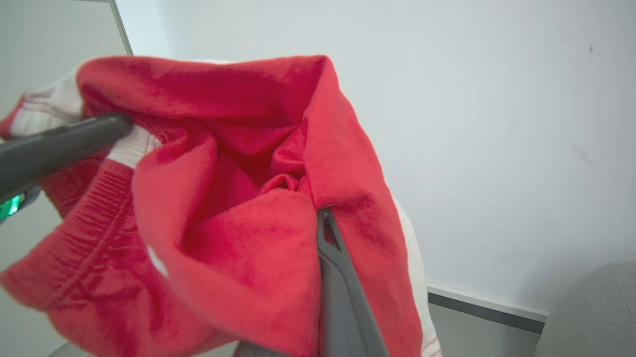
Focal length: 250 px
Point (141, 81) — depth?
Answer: The depth is 4.0 in.
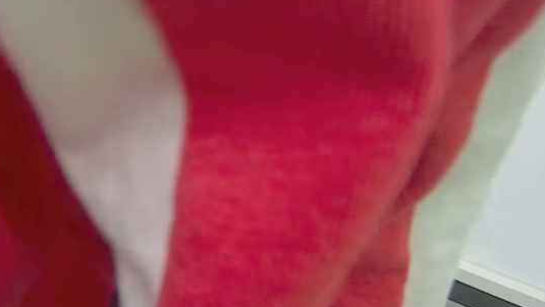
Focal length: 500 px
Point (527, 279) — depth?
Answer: The depth is 25.4 in.
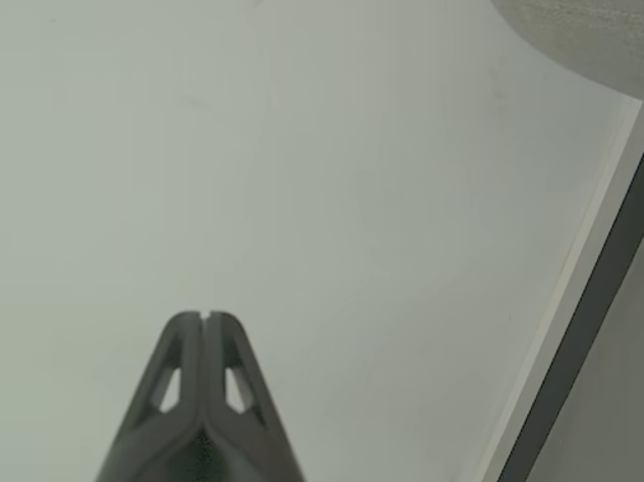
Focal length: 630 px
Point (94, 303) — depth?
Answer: The depth is 24.3 in.
